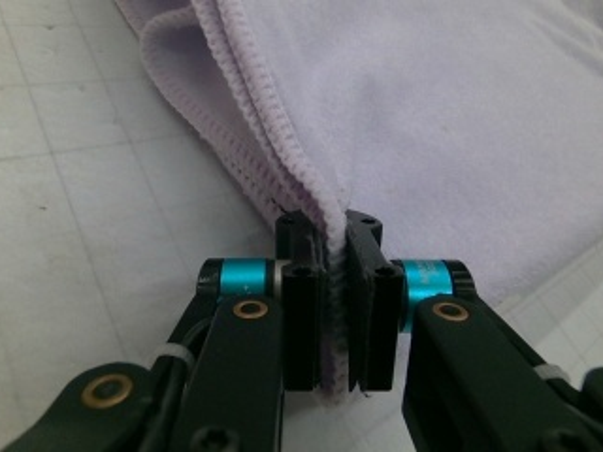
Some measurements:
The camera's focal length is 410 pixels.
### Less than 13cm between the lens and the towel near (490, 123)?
no

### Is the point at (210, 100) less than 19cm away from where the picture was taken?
yes

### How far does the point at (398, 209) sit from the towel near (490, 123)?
9.7cm

